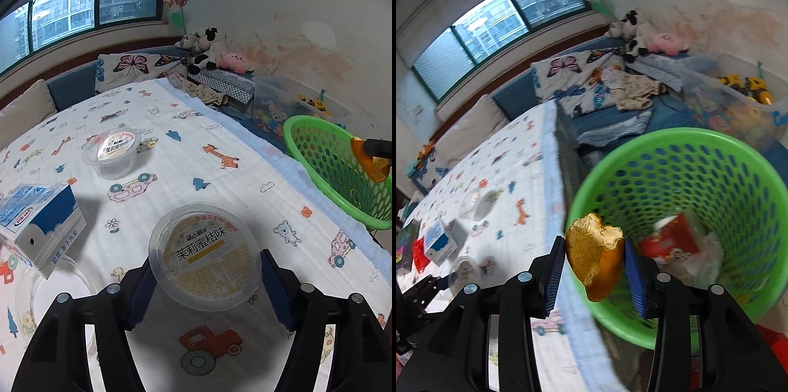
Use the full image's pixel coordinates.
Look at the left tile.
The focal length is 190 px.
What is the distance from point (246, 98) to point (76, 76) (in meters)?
0.990

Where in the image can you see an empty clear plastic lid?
(56, 289)

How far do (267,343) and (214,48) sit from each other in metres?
1.343

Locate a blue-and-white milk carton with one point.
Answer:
[37,223]

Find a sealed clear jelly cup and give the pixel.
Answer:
[206,256]

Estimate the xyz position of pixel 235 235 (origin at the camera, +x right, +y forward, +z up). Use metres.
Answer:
(0.024, 0.110, -0.024)

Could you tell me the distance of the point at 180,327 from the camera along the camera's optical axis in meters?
0.103

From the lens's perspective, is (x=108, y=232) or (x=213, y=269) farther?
(x=108, y=232)

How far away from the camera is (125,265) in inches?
5.14

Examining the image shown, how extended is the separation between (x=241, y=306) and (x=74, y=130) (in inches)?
14.15

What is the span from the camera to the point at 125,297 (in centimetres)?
6.8

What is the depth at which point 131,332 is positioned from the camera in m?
0.098

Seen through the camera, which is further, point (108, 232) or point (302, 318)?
point (108, 232)

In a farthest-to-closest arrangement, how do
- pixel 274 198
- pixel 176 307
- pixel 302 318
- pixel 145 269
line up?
1. pixel 274 198
2. pixel 176 307
3. pixel 145 269
4. pixel 302 318

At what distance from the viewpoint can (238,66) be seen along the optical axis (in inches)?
35.60

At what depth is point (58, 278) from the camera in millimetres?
117

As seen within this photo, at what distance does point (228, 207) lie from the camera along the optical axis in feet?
0.550

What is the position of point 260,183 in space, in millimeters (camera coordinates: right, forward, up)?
(68, 188, 14)

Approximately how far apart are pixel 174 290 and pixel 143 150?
178 mm

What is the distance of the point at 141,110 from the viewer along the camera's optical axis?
303 millimetres
